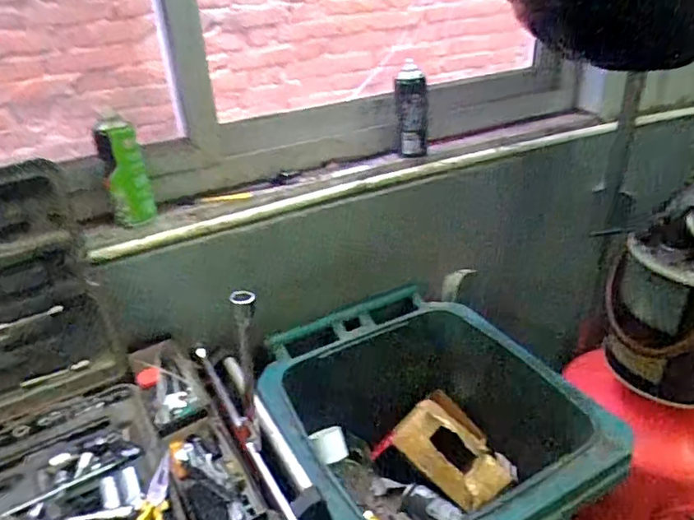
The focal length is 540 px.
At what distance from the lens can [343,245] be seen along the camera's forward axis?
1.147 metres

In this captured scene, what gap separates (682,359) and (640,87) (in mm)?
635

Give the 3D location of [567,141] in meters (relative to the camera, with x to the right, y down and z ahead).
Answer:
(0.539, -0.288, 1.330)

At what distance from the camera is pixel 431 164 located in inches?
43.35

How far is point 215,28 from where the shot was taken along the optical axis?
5.326 ft

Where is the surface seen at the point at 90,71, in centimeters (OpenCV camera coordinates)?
(-72.7, -53.4, 154.0)

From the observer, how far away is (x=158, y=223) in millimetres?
900

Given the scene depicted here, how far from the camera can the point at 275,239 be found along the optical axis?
104.5 centimetres

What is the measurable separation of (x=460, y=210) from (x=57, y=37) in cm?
116.4

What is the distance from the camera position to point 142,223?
886 mm

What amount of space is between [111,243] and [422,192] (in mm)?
601

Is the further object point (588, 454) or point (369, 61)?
point (369, 61)

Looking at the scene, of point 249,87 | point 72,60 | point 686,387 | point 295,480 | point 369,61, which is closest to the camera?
point 295,480

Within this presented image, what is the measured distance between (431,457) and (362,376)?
20.4 cm

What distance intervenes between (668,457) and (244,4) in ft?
5.153

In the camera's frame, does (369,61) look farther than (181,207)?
Yes

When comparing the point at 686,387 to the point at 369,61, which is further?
the point at 369,61

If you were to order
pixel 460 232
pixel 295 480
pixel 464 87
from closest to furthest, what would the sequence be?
1. pixel 295 480
2. pixel 464 87
3. pixel 460 232

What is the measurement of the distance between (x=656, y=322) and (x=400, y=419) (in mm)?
518

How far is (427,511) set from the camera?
100.9 centimetres

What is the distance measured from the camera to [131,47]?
4.917 ft

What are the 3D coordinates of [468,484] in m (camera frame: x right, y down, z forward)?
(0.221, 0.408, 0.991)

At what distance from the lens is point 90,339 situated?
2.768 ft
